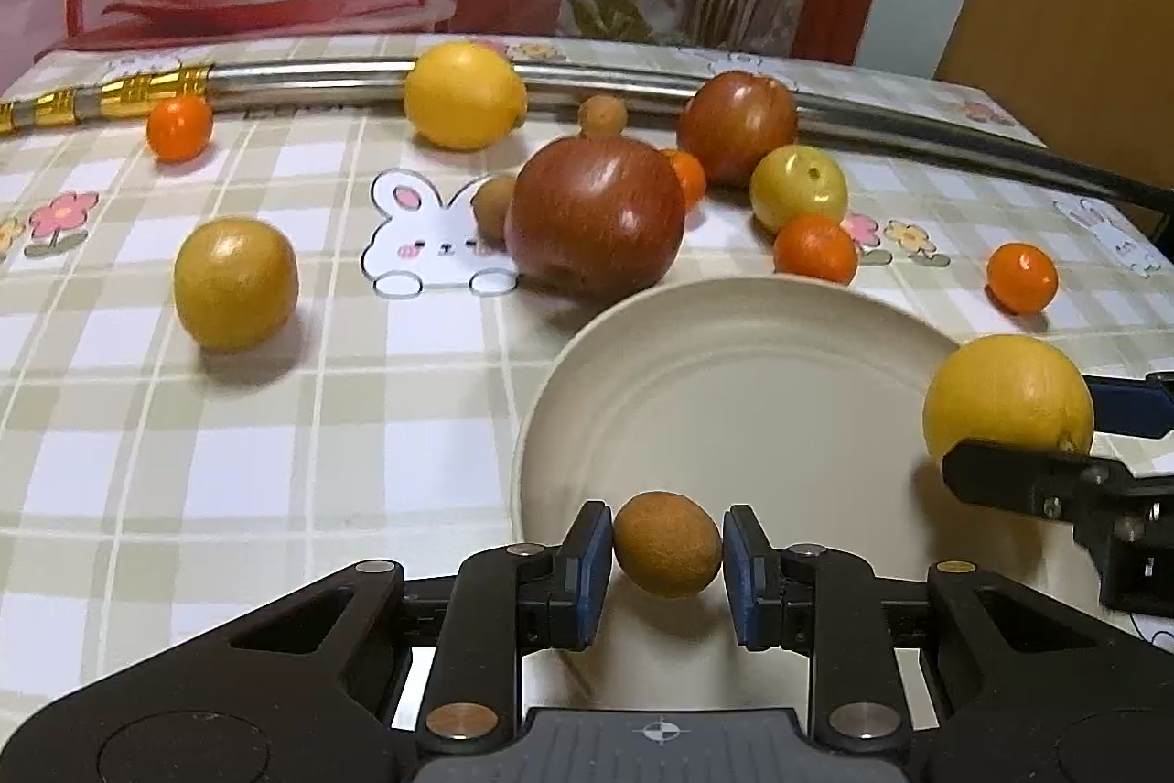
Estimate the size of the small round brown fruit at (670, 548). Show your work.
Actual span ≈ 2.5 cm
Endpoints: (625, 503), (706, 584)
Apparent span = sqrt((706 - 625)^2 + (584 - 503)^2) = 115 px
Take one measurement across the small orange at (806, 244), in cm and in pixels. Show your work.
Actual span ≈ 3.6 cm
Endpoints: (775, 239), (857, 254)
Apparent span = sqrt((857 - 775)^2 + (254 - 239)^2) = 83 px
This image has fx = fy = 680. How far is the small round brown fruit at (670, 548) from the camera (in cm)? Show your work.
Distance from the camera = focal length * actual span / apparent span = 680 * 2.5 / 115 = 14.8 cm
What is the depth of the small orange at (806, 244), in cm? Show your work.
Distance from the camera = focal length * actual span / apparent span = 680 * 3.6 / 83 = 29.5 cm
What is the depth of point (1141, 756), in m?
0.044
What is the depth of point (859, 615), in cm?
8.2
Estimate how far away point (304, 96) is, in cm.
31.9
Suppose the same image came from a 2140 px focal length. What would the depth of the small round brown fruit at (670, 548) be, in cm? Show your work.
Distance from the camera = focal length * actual span / apparent span = 2140 * 2.5 / 115 = 46.5 cm
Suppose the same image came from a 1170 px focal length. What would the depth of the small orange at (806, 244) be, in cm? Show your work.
Distance from the camera = focal length * actual span / apparent span = 1170 * 3.6 / 83 = 50.7 cm
